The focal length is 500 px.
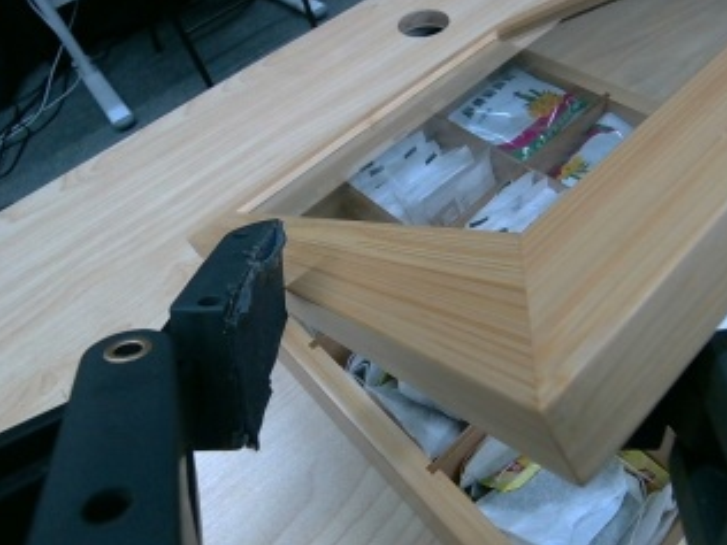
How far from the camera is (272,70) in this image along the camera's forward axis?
0.47 meters

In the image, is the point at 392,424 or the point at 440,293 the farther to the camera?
the point at 392,424

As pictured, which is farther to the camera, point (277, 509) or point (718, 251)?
point (277, 509)

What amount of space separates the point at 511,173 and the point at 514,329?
0.19 m

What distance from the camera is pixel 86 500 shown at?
0.05 metres

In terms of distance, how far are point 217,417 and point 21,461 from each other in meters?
0.03

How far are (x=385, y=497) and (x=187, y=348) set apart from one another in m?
0.19

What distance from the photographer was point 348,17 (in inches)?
19.81

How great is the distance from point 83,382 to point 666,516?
0.19 metres

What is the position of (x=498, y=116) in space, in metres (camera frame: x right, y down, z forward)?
(0.077, -0.089, 0.281)

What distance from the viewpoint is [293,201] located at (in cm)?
25.7

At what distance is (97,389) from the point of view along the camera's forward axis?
0.07 m

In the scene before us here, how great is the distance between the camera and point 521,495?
7.08 inches

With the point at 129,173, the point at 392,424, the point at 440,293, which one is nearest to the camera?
the point at 440,293

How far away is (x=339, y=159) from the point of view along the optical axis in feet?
0.88

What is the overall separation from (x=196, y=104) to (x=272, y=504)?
0.35 meters

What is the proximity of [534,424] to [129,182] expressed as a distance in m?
0.41

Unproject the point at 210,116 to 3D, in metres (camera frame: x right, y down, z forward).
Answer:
(-0.135, -0.138, 0.440)

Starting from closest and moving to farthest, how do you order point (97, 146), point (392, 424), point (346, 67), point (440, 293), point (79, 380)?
point (79, 380)
point (440, 293)
point (392, 424)
point (346, 67)
point (97, 146)

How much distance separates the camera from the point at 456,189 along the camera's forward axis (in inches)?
10.04

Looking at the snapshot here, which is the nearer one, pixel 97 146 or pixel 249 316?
pixel 249 316

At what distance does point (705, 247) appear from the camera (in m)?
0.07

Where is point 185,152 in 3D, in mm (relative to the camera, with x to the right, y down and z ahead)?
(-148, -99, 415)
